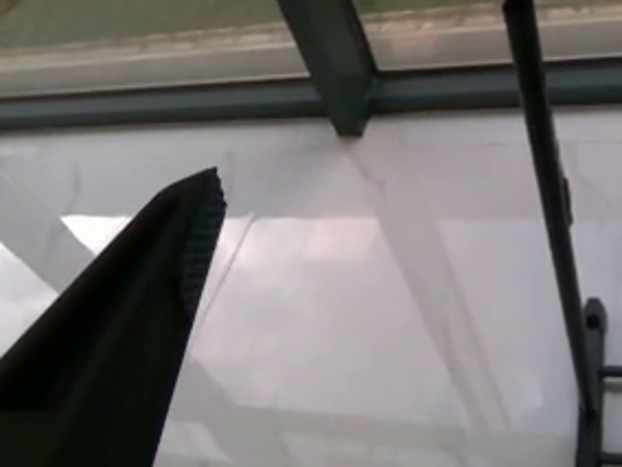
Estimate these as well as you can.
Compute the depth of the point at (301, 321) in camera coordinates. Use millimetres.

That's 1175 millimetres.

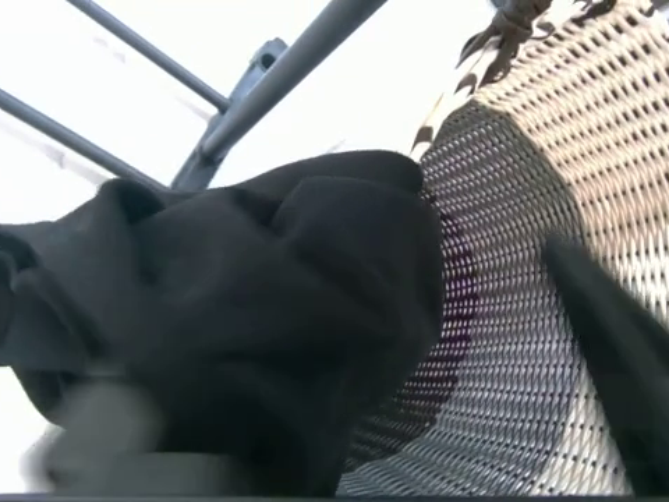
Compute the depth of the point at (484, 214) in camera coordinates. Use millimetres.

That's 564 millimetres.

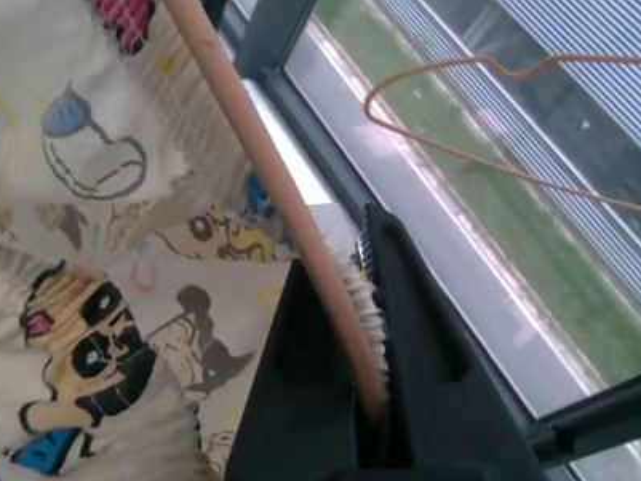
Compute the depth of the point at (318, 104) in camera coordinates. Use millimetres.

That's 1544 millimetres.

